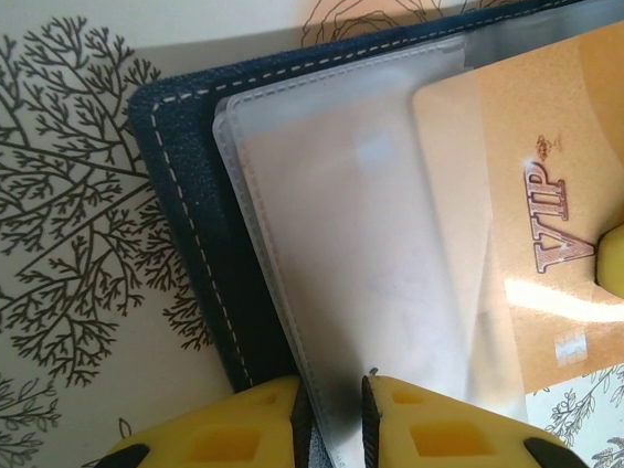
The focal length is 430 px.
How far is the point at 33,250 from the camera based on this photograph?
2.80 inches

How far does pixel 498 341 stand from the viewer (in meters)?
0.102

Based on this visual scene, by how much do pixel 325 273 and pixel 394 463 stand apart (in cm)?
3.7

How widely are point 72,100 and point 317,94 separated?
4.0 centimetres

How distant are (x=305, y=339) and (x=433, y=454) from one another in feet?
0.101

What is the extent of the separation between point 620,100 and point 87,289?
115mm

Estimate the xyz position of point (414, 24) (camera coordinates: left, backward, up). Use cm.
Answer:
(-2.1, -8.7, 4.3)

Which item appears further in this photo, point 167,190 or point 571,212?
point 571,212

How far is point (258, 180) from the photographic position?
0.076m

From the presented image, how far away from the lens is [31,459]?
76mm

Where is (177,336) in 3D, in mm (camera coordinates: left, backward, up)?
(26, -84, -20)

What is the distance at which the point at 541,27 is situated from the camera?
3.99 inches

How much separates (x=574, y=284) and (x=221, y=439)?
0.090 meters

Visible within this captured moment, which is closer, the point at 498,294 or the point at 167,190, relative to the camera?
the point at 167,190

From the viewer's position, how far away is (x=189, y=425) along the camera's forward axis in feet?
0.226

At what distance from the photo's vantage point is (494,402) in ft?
0.345

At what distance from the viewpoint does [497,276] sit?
0.323ft

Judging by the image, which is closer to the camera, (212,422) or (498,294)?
(212,422)

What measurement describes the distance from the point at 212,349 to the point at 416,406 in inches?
1.62

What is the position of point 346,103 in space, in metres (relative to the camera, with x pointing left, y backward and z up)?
(-0.006, -0.079, 0.024)

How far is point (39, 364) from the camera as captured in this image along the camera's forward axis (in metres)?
0.074
